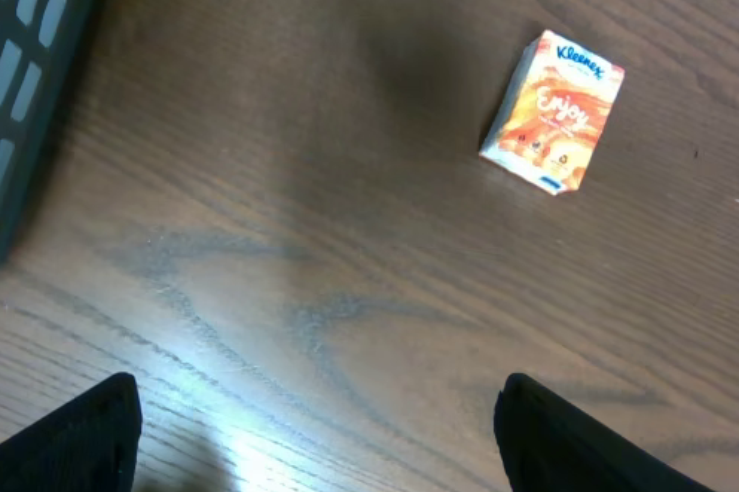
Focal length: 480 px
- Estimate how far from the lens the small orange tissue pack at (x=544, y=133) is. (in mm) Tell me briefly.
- The depth of the small orange tissue pack at (x=544, y=133) is 248 mm.
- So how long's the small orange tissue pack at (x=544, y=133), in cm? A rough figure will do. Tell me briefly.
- The overall length of the small orange tissue pack at (x=544, y=133) works out to 7 cm.
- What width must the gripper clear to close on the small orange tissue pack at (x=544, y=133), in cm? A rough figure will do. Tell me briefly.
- For the small orange tissue pack at (x=544, y=133), the width is 5 cm.
